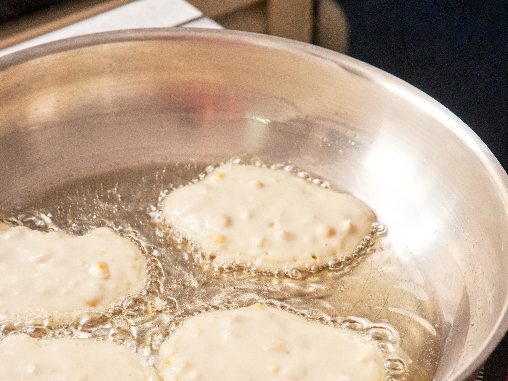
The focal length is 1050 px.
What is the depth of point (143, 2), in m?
0.680
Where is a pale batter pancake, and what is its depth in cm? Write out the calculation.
Location: (268, 371)
Edge pixels: (158, 361), (380, 380)
Span in pixels = sqrt((380 - 158)^2 + (380 - 361)^2) = 223 px
True span ≈ 10.1 cm
Depth = focal length * true span / span in pixels = 1050 * 10.1 / 223 = 47.6 cm
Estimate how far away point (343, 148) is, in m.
0.590
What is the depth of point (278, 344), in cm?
47.8
